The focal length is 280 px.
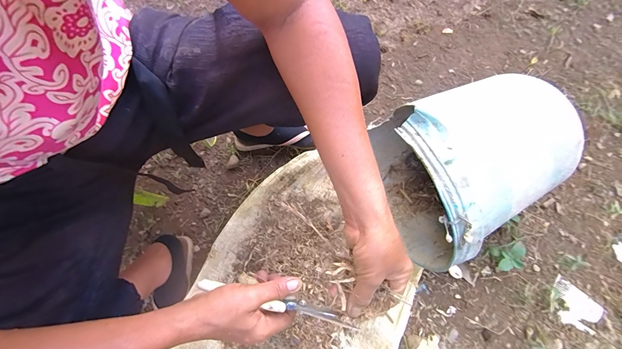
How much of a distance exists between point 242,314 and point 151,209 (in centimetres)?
52.5

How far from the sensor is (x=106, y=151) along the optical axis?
35.4 centimetres

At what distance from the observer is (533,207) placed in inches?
26.95

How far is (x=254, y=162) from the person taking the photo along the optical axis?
2.312 ft

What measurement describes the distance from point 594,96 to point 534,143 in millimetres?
546

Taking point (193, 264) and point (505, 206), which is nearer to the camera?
point (505, 206)

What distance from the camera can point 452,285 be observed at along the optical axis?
643 millimetres

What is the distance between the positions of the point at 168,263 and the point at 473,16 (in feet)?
3.373

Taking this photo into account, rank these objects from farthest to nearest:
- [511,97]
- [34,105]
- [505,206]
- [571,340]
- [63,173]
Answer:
[571,340], [511,97], [505,206], [63,173], [34,105]

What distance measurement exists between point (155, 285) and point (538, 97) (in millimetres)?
764

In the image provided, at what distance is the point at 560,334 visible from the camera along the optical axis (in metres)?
0.615

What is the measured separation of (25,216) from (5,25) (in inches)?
10.27

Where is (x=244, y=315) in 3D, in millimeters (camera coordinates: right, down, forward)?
(-67, 142, 283)

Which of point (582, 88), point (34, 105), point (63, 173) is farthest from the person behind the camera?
point (582, 88)

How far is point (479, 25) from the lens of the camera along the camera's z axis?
0.812m

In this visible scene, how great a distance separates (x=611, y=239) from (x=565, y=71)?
1.502 ft

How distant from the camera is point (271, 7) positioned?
0.229m

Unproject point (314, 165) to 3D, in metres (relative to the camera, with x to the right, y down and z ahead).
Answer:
(0.007, -0.023, 0.672)

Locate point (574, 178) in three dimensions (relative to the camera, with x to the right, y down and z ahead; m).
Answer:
(0.670, 0.011, 0.712)

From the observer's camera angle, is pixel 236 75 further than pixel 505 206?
No

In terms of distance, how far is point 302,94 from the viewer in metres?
0.268

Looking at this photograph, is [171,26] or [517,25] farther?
[517,25]

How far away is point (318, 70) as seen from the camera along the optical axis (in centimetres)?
25.1
